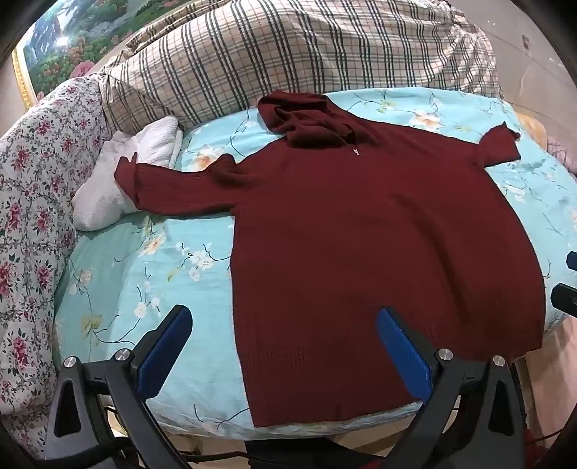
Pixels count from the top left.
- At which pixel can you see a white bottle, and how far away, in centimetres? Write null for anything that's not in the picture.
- null
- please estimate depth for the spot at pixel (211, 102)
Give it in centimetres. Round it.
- 52 centimetres
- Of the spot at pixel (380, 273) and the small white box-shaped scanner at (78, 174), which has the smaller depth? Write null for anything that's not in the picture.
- null
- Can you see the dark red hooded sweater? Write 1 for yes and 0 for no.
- 1
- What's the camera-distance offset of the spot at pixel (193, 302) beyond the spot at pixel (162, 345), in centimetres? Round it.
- 20 centimetres
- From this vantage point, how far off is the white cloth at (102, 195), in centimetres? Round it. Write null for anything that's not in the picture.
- 40 centimetres
